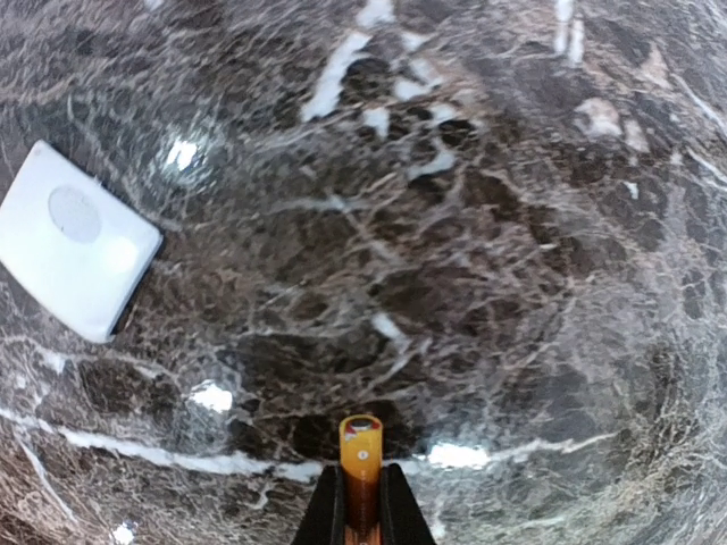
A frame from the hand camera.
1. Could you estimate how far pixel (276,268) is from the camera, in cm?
about 8.8 cm
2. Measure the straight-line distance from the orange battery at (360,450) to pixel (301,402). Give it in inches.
about 0.7 in
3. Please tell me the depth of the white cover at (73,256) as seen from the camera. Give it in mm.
about 79 mm
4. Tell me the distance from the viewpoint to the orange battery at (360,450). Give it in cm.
about 8.6 cm
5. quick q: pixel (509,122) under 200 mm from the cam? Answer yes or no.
yes
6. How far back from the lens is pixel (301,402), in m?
about 0.092 m
